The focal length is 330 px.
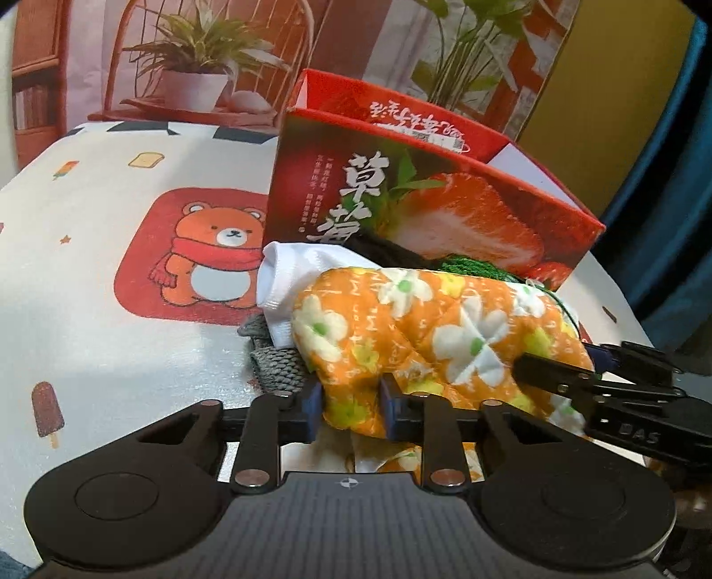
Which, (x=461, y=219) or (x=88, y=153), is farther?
(x=88, y=153)

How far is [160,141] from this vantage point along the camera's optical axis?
0.364 m

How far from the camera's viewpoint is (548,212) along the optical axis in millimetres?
230

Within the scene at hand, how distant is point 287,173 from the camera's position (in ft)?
0.667

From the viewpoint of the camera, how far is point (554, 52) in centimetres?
46.7

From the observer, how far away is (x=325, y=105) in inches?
13.90

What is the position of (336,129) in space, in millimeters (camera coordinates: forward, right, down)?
(183, -8, -103)

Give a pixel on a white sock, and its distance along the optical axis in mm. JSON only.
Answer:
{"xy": [289, 285], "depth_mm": 163}

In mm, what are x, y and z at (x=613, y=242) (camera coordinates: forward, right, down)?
(597, 629, -137)

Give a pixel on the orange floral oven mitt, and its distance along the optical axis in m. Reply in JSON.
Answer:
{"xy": [427, 330], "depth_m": 0.154}

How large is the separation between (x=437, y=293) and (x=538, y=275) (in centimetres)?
18.5

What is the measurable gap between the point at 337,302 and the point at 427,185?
117mm

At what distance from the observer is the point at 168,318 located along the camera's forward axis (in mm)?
196

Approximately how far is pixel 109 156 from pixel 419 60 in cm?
55.7

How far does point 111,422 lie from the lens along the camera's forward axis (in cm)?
13.8

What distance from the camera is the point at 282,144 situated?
0.188 meters

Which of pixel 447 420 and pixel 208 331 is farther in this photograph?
pixel 208 331

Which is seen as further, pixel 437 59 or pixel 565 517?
pixel 437 59

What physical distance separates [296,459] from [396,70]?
64.9 centimetres
